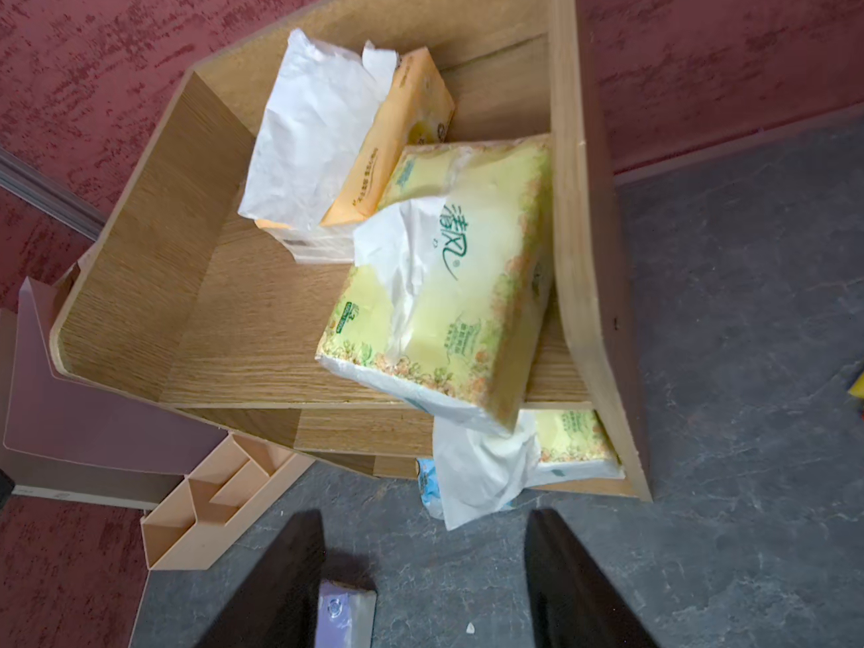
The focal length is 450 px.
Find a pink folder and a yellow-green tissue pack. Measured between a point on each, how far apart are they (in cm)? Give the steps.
Pink folder: at (73, 422), depth ~ 50.2 cm
Yellow-green tissue pack: at (431, 334), depth ~ 18.6 cm
Offset across the image ~ 41.3 cm
Depth offset = 50.2 - 18.6 = 31.6 cm
Total distance = sqrt(offset across the image**2 + depth offset**2) = sqrt(41.3**2 + 31.6**2) = 52.0 cm
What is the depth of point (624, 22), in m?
0.466
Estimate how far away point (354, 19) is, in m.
0.328
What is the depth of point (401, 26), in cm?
32.8
